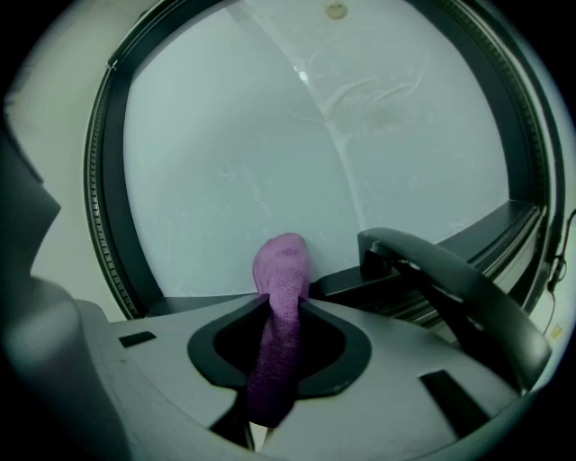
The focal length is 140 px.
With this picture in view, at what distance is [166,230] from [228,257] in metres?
0.13

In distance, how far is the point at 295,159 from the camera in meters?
0.12

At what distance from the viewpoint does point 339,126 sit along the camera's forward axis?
110mm

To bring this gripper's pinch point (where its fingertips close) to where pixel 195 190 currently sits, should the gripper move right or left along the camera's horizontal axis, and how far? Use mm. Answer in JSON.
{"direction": "left", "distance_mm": 112}

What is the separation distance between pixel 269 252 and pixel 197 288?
0.566ft

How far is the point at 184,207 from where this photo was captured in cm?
16.0

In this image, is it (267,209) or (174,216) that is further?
(174,216)

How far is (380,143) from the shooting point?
0.11 m

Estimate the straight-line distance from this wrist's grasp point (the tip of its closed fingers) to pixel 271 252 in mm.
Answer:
36

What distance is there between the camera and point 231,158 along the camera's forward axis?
0.13 meters

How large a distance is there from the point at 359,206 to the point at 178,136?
0.812ft

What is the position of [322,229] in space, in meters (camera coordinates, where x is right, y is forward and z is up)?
(0.035, 0.139, 0.000)

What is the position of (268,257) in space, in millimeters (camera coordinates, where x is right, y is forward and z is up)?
(-18, 119, -26)

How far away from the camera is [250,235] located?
15.3 centimetres

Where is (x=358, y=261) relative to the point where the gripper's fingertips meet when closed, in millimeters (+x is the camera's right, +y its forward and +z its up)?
(85, 34, 17)

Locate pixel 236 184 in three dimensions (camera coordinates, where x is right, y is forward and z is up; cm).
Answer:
(-5.8, 14.1, 5.0)

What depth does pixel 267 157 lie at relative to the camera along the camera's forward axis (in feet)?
0.42

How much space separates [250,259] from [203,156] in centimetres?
14.0

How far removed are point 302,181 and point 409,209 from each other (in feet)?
0.39

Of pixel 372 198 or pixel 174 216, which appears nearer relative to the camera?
pixel 372 198

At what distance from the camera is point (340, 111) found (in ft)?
0.34

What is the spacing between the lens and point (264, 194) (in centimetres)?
13.9

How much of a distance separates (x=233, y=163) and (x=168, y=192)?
0.395 ft

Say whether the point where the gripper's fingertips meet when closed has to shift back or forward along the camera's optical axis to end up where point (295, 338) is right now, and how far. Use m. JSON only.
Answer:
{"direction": "back", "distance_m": 0.019}
